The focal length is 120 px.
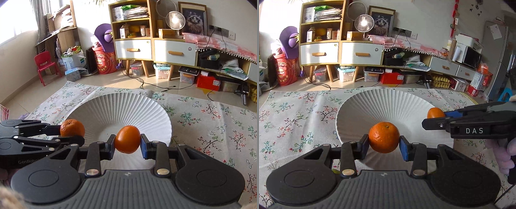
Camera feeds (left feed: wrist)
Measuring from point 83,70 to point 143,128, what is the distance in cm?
139.8

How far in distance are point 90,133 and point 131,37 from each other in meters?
0.99

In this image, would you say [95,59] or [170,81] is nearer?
[170,81]

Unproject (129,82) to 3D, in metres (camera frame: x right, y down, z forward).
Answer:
(0.019, -0.248, 1.111)

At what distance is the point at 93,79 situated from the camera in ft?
4.21

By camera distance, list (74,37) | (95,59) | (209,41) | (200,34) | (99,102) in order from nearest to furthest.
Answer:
(99,102) → (209,41) → (200,34) → (95,59) → (74,37)

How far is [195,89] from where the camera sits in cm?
92.0

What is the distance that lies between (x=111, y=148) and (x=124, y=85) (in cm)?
102.1

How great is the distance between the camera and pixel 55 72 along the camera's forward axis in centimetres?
170.7

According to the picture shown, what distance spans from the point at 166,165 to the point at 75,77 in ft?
4.98

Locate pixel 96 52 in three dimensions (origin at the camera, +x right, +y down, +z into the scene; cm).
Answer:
(-34.7, -64.2, 120.0)

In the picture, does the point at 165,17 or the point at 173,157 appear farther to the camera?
the point at 165,17

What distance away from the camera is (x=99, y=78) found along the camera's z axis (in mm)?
1279

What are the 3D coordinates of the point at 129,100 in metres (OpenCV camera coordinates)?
(0.004, -0.020, 0.270)

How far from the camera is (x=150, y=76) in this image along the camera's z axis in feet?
3.83

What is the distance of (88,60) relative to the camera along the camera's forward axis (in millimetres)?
1245

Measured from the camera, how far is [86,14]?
115.6 centimetres

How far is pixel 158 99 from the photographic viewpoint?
0.31 meters

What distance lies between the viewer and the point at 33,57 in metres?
1.62

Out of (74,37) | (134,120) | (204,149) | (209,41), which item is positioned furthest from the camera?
(74,37)

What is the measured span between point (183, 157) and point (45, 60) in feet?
7.07

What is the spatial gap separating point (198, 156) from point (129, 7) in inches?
43.57

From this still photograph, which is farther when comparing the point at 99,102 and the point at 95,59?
the point at 95,59
